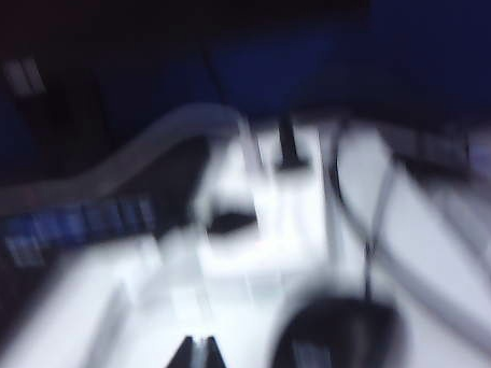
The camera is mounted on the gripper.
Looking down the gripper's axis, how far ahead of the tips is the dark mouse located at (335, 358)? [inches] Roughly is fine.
4 in along the approach axis.
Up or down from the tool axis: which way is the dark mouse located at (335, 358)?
Move the gripper down.
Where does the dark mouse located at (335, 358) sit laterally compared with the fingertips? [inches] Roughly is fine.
Around 2 in right.
